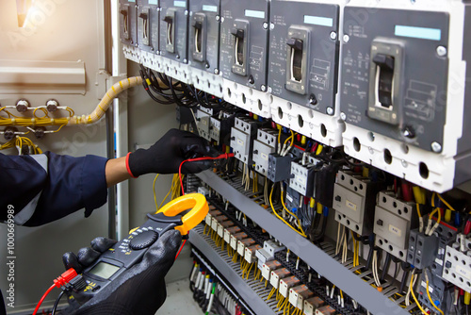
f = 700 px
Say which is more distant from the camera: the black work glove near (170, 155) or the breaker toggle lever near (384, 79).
The black work glove

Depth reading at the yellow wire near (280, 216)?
43.8 inches

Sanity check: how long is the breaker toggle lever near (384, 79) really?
2.1 inches

